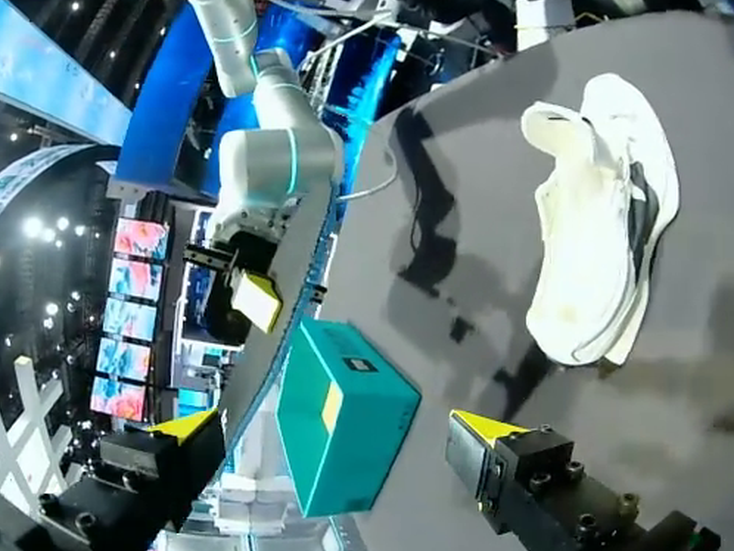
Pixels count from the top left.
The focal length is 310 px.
Query: How far away from the viewer does the surface at <117, 330> sit in centimeters? Answer in JSON.
Result: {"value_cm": 435}
Query: Camera-to-surface at <92, 234> range in centimeters? Answer in JSON.
Result: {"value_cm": 413}
Query: Of the surface at <478, 276> and the surface at <529, 304>, which sits deeper in the scene? Answer in JSON.
Result: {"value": "surface at <478, 276>"}
Query: Quick one: the surface at <360, 466> nearer the lens than the surface at <355, 332>? Answer in JSON.
Result: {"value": true}
Query: Depth estimate for the surface at <176, 257>, please. Answer in centimeters. Answer in JSON.
Result: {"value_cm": 473}
